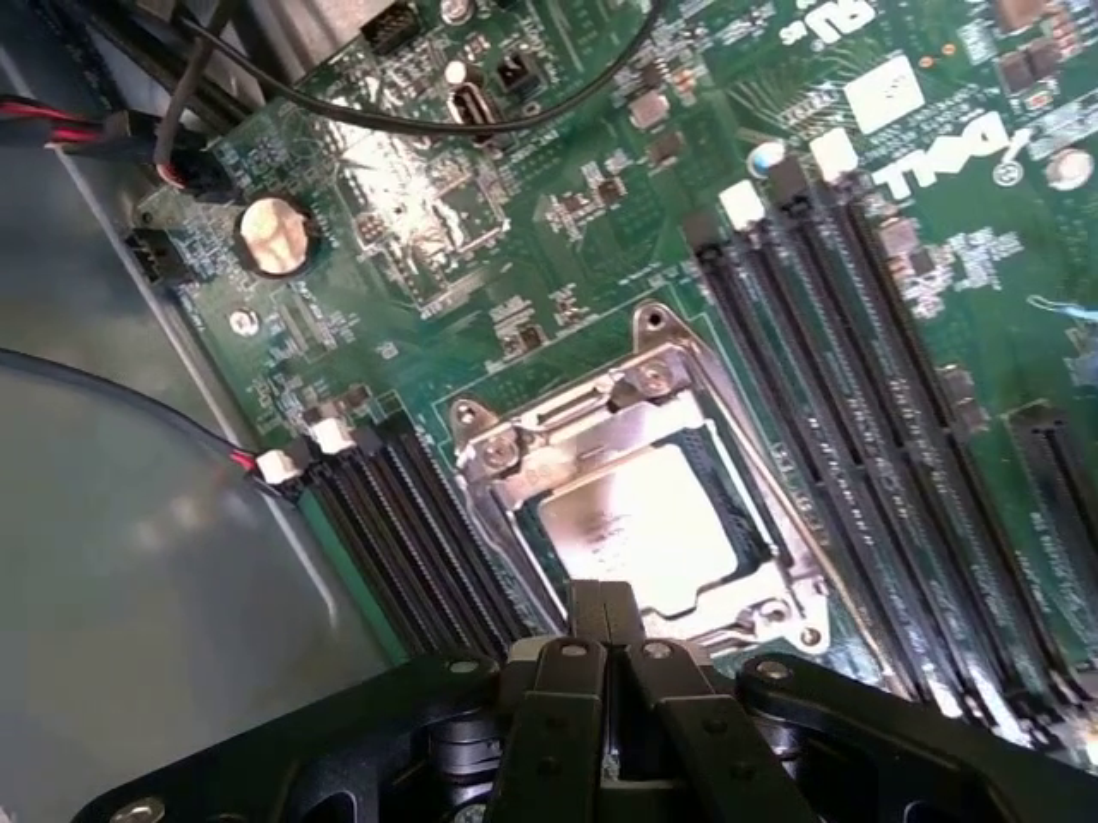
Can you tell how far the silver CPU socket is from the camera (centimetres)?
approx. 17.2 centimeters
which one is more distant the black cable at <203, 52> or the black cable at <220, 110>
the black cable at <220, 110>
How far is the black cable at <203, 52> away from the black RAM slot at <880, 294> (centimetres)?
approx. 16.4 centimeters
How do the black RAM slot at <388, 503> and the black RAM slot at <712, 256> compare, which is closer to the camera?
the black RAM slot at <712, 256>
